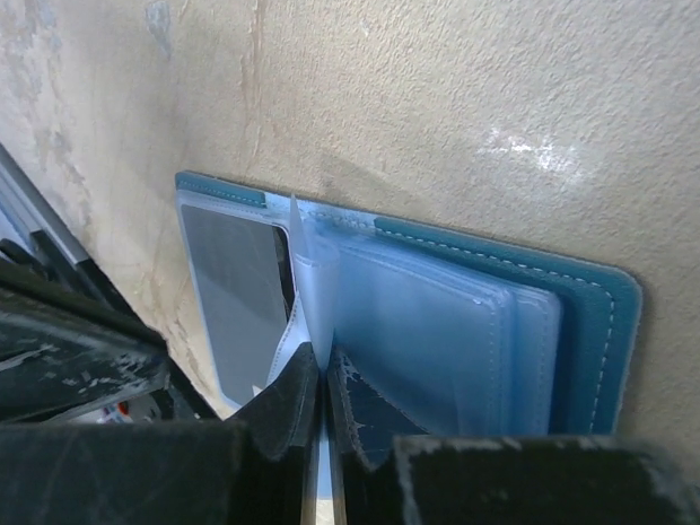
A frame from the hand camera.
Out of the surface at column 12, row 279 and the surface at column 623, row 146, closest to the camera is the surface at column 623, row 146.
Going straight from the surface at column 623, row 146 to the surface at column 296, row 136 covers 8 cm.
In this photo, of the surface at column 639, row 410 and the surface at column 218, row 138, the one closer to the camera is the surface at column 639, row 410.
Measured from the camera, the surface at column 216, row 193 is 17 cm away.
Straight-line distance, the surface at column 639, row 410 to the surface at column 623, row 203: 4 cm.
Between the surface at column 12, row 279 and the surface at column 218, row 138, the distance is 7 cm.
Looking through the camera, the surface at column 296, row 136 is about 13 cm away.
